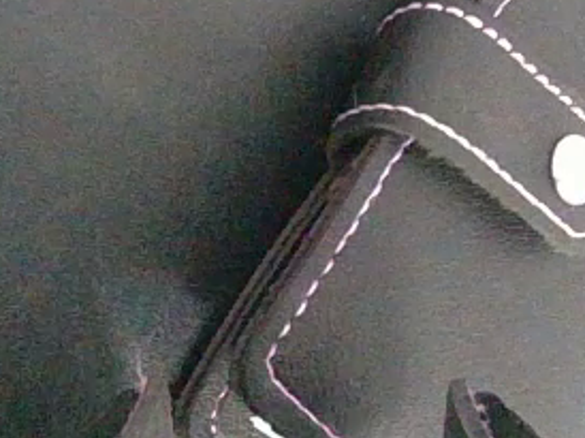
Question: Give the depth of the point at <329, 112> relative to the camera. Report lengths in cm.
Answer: 12.4 cm

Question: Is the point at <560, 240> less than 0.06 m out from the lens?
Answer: no

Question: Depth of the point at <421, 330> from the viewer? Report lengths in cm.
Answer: 10.8 cm

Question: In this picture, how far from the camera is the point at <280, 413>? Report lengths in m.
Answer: 0.096 m

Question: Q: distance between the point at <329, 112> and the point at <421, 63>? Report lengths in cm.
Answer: 2.5 cm

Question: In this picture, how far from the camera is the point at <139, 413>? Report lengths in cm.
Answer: 8.7 cm

